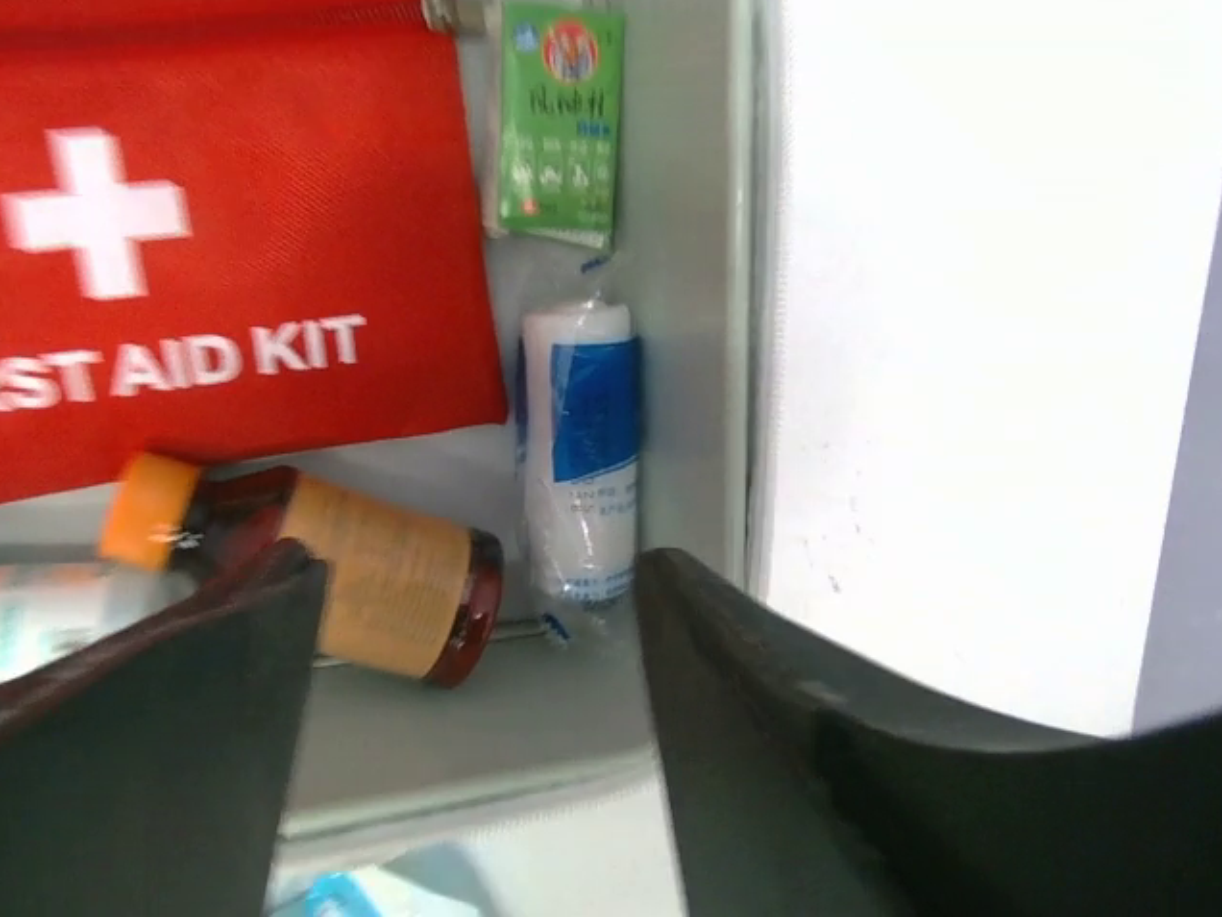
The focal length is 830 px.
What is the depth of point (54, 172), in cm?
18.3
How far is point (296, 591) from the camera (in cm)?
13.2
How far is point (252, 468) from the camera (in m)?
0.224
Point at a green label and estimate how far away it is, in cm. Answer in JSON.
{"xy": [562, 41], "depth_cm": 21.0}
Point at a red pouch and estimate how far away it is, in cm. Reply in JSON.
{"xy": [81, 223], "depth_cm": 18.7}
